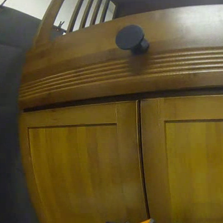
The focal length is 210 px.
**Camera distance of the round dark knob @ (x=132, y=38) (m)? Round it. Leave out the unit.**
0.24

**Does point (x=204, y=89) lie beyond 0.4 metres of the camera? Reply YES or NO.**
NO.

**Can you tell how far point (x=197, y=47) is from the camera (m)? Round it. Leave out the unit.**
0.23

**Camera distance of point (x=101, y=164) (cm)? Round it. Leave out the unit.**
29

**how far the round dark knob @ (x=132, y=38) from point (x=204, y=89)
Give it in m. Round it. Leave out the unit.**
0.12

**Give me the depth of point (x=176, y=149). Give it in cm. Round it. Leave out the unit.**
23

